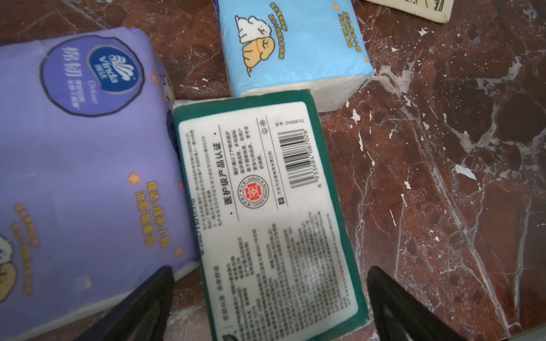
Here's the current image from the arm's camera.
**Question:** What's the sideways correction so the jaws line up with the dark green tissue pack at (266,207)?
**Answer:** left: 0.3 centimeters

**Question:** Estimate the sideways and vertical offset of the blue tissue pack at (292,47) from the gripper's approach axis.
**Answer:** right: 1.3 centimeters / up: 9.8 centimeters

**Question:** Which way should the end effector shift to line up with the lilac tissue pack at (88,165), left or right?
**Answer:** left

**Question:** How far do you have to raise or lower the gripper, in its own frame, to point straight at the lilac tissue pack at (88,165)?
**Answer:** up: 4.8 centimeters

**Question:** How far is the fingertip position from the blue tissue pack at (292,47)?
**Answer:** 12.7 centimeters

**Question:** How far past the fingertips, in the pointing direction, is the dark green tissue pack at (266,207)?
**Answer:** 2.3 centimeters

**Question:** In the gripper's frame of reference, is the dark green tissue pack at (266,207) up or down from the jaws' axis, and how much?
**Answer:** up: 2.4 centimeters

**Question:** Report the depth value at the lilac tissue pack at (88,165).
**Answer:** 9.3 centimeters

